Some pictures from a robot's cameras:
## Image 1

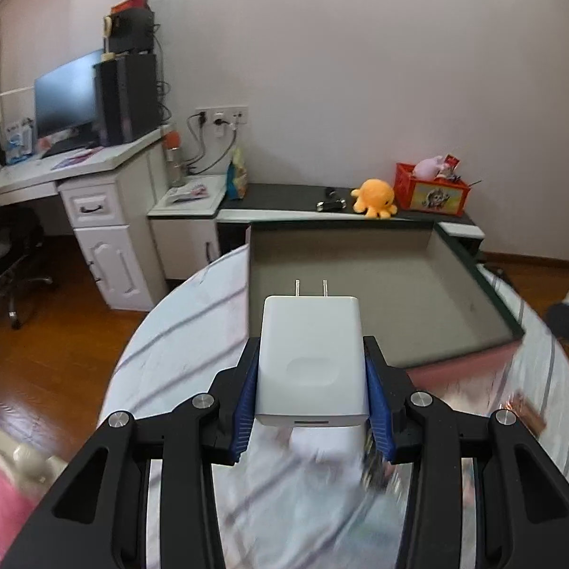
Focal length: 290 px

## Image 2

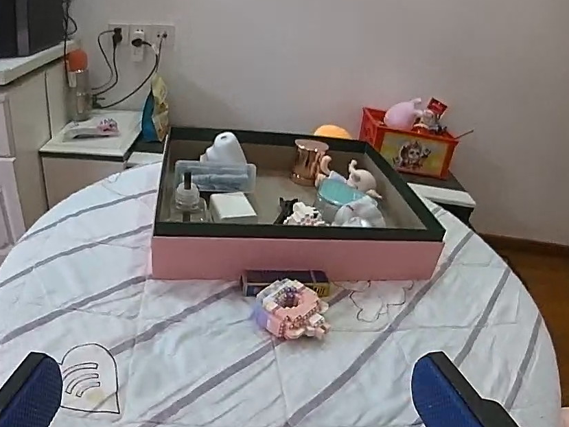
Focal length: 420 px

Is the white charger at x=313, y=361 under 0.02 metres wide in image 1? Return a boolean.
false
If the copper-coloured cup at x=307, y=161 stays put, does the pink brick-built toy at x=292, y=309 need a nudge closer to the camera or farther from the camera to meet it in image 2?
farther
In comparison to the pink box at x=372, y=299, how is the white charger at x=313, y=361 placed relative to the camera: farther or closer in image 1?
closer
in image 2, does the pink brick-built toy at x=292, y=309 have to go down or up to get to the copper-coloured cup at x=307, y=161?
up
